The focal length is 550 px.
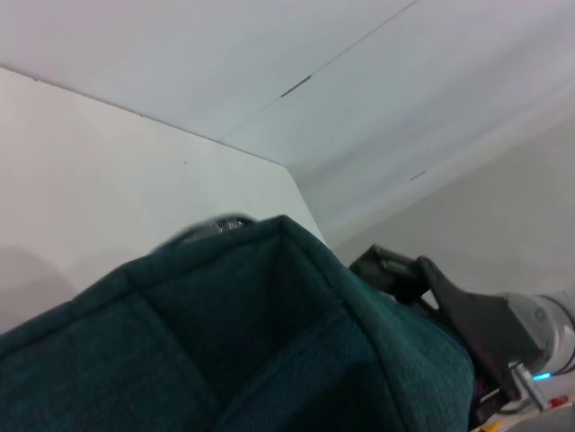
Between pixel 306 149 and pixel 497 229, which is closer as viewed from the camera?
pixel 306 149

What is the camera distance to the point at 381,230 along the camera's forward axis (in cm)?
155.9

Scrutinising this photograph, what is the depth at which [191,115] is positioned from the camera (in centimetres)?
59.2

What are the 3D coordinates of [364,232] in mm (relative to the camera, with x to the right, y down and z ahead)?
(235, 41, 1561)

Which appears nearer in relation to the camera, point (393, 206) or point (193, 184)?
point (193, 184)

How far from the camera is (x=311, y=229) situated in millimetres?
849

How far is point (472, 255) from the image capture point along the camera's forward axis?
148.1 cm

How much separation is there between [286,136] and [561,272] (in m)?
1.014

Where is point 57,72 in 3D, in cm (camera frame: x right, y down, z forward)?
(-18.0, -11.7, 44.3)

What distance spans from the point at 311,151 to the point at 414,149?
301mm

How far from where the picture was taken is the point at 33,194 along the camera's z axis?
372 mm

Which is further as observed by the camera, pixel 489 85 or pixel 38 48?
pixel 489 85

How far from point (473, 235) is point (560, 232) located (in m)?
0.209

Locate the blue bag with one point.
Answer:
(224,341)

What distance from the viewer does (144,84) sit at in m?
0.504

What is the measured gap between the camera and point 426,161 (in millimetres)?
1175

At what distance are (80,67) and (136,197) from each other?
0.114 meters

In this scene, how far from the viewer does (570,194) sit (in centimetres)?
140.4
